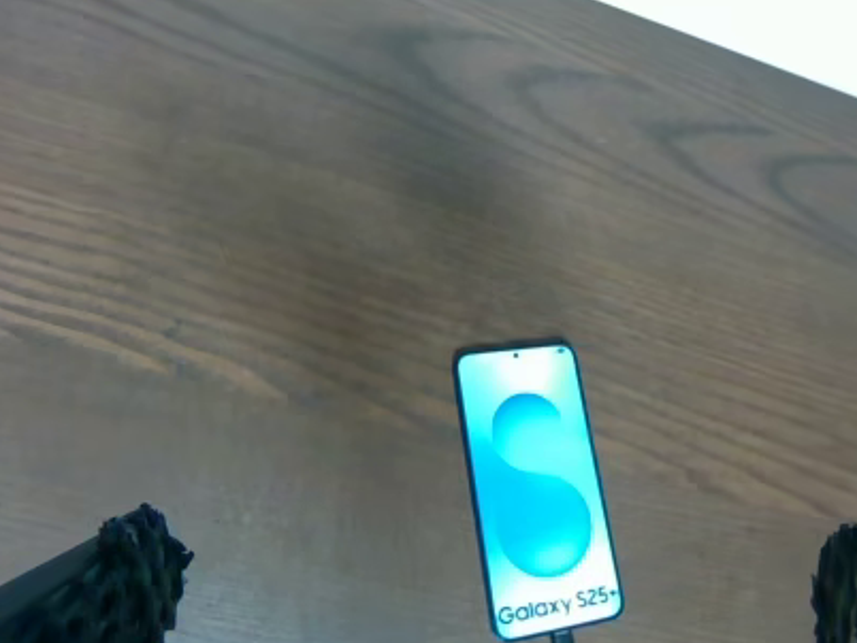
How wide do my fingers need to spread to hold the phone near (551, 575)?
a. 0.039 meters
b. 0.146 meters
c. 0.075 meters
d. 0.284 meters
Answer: c.
